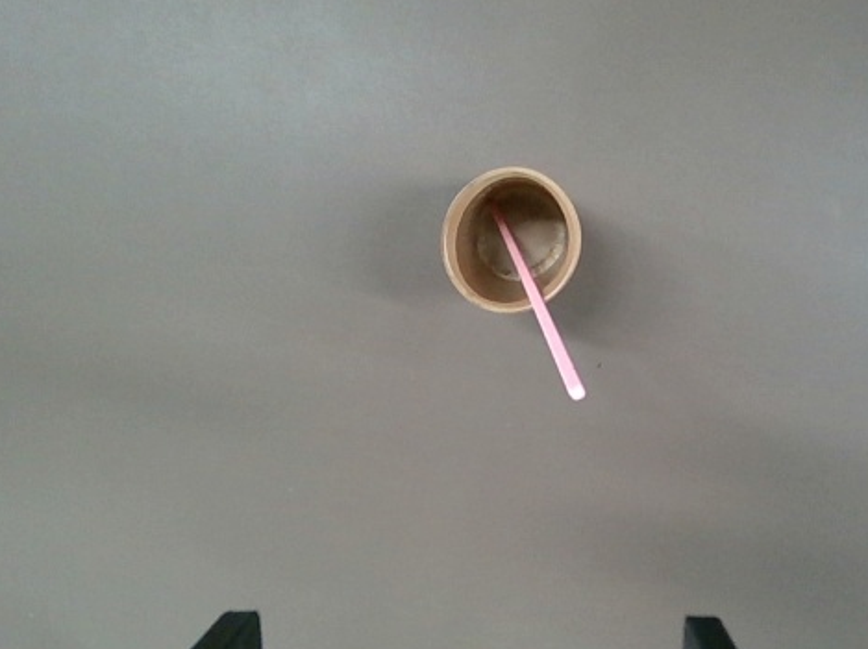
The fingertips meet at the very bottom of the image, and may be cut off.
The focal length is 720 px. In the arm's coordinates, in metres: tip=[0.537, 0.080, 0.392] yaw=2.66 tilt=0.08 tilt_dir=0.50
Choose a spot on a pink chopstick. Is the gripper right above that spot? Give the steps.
Pink chopstick: pixel (548, 328)
Spot straight below the gripper: (530, 356)
Offset right in the image ≈ 0.015 m
Offset up in the image ≈ 0.041 m
Image right, in the arm's axes = (cos(yaw), sin(yaw)) = (cos(2.66), sin(2.66)) = (-0.886, 0.463)
Image up, in the arm's axes = (-sin(yaw), cos(yaw)) = (-0.463, -0.886)
Move = offset right × image right + offset up × image up = 0.015 × (-0.886, 0.463) + 0.041 × (-0.463, -0.886) = (-0.032, -0.029) m
Goal = tip + move = (0.537, 0.080) + (-0.032, -0.029) = (0.505, 0.051) m
Distance to move = √((-0.032)² + (-0.029)²) = 0.043 m
Lined up (within 0.02 m)? 0.043 ≥ 0.02, so no
